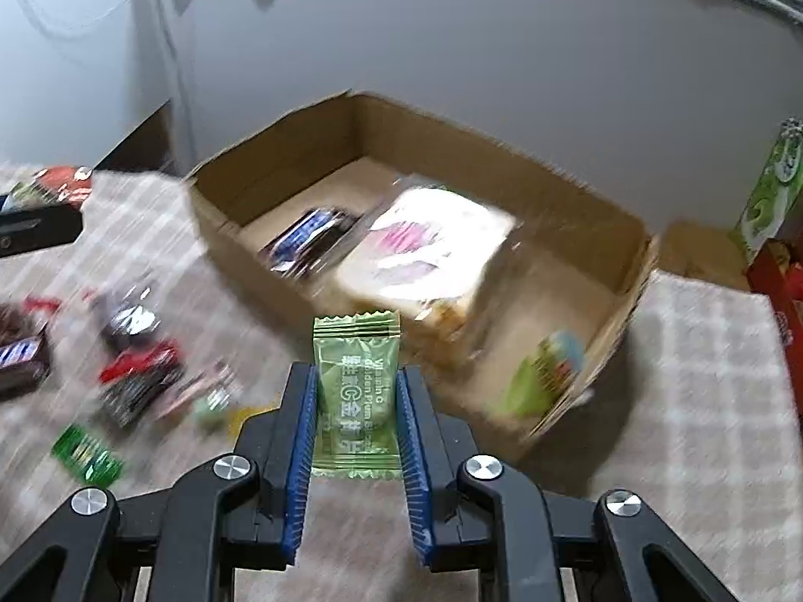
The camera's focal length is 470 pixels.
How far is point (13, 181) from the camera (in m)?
0.415
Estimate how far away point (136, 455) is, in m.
0.216
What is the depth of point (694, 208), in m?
0.658
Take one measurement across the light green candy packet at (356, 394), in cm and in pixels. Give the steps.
Real size ≈ 4.5 cm
Edges: (356, 314), (356, 477)
Size in the image = 477 − 314 = 163 px
